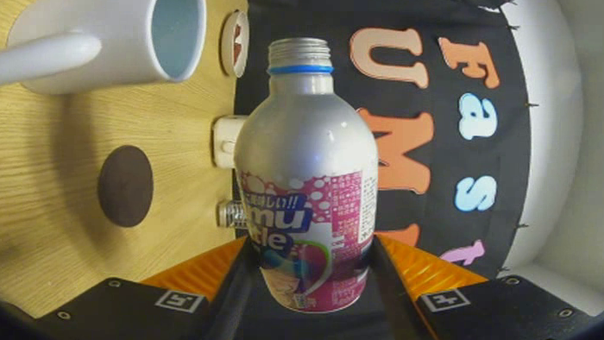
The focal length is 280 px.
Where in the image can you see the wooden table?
(5, 163)

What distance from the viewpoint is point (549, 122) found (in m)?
0.923

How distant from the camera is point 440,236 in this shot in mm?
917

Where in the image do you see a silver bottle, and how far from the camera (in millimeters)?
(307,163), 103 millimeters

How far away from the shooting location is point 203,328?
0.069 metres

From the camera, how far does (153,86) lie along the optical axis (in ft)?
0.926

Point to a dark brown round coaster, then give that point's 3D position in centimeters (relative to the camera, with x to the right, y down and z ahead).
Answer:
(125, 186), at (-18.7, 2.6, 26.0)

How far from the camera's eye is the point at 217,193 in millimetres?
707

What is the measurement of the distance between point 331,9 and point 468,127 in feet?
2.086

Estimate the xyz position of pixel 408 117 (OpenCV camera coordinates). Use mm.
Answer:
(336, -183, 831)

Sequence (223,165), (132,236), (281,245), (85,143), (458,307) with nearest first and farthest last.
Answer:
(458,307)
(281,245)
(85,143)
(132,236)
(223,165)

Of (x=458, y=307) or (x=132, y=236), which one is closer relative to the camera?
(x=458, y=307)

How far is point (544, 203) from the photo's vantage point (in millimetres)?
1051

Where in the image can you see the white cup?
(117, 34)

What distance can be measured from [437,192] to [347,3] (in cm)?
76.7

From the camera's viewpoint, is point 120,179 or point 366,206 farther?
point 120,179

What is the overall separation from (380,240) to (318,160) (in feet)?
0.220

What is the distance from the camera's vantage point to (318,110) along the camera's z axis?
0.105 m

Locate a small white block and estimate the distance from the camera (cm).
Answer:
(226,141), 58.3 cm

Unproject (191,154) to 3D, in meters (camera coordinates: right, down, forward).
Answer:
(-0.196, -0.027, 0.478)

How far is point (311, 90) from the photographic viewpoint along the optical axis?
0.352ft

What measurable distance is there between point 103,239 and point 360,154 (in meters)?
0.256
